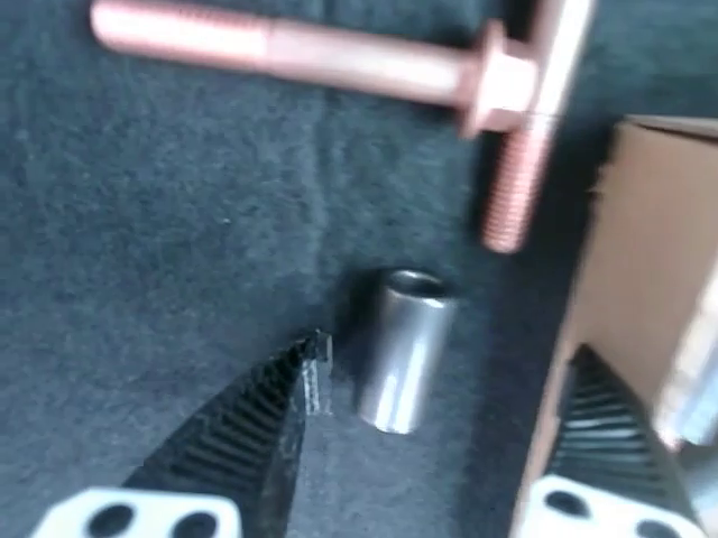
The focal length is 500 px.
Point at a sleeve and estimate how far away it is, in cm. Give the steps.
Position in the image: (405, 348)
Edge pixels: (374, 427), (424, 272)
Apparent size = sqrt((424 - 374)^2 + (427 - 272)^2) = 163 px
Real size: about 4.1 cm
Distance = focal length * real size / apparent size = 500 * 4.1 / 163 = 12.6 cm
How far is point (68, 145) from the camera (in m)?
0.104
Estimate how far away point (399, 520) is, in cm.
16.1
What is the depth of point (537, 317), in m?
0.132
